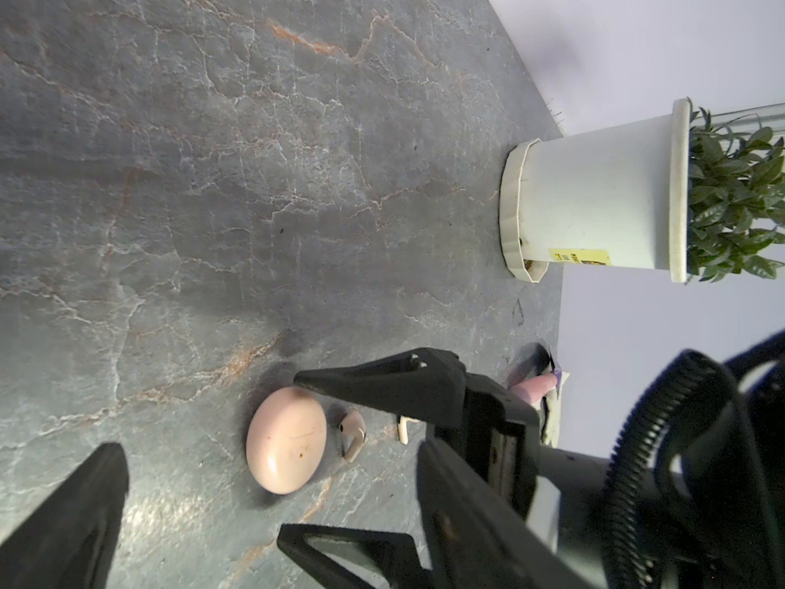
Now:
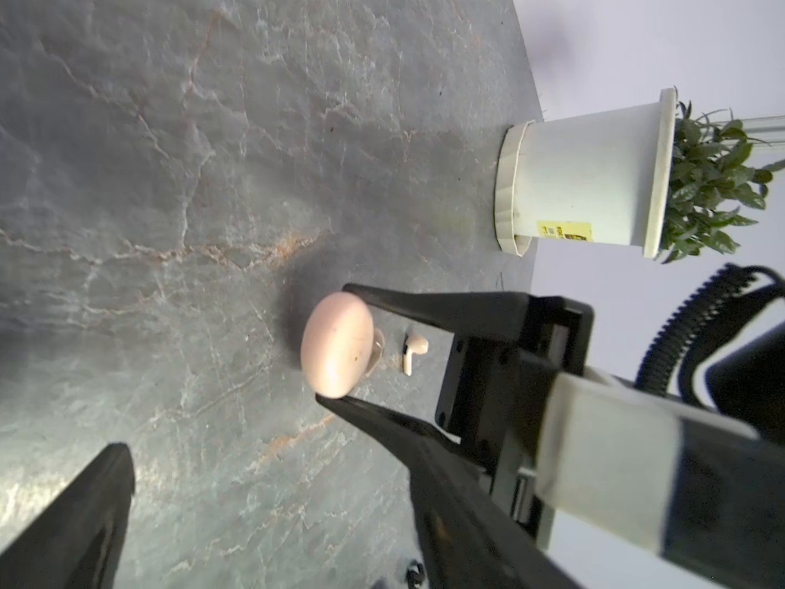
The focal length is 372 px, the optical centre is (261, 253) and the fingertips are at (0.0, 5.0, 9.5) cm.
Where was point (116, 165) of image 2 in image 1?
[32, 349]
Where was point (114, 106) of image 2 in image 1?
[25, 296]
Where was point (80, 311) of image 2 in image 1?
[7, 496]
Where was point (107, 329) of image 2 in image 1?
[38, 504]
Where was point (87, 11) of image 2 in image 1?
out of view
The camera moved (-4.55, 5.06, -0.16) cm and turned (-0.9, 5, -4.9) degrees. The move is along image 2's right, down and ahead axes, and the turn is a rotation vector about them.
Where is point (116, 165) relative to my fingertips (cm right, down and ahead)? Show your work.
Match in image 1: (32, 349)
Lens distortion: small
With the camera's turn undone = (32, 349) rotated by (0.9, -5, 4.9) degrees = (-22, 326)
Parallax in y = 326 - 165 = 161 px
Pixels from centre = 326 - 253 = 73 px
Depth = (focal length * move down - pixels from centre * move ahead) / parallax = (372 * 5.06 - 73 * (-0.16)) / 161 = (1882.32 - (-11.68)) / 161 = 1894 / 161 = 11.8 cm
Right of the camera: about -4.6 cm
Down from the camera: about -2.6 cm
Offset = (right, down, depth) - fingertips = (-4.6, -2.6, 11.8) - (0.0, 5.0, 9.5) = (-4.6, -7.6, 2.3) cm
Between the fingers? no
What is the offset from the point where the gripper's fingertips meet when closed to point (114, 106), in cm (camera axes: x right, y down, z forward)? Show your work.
Match in image 1: (25, 296)
Lens distortion: small
With the camera's turn undone = (25, 296) rotated by (0.9, -5, 4.9) degrees = (-26, 270)
Parallax in y = 270 - 106 = 164 px
Pixels from centre = 270 - 253 = 17 px
Depth = (focal length * move down - pixels from centre * move ahead) / parallax = (372 * 5.06 - 17 * (-0.16)) / 164 = (1882.32 - (-2.72)) / 164 = 1885.04 / 164 = 11.5 cm
Right of the camera: about -4.6 cm
Down from the camera: about -4.3 cm
Offset = (right, down, depth) - fingertips = (-4.6, -4.3, 11.5) - (0.0, 5.0, 9.5) = (-4.6, -9.3, 2.0) cm
Between the fingers? no
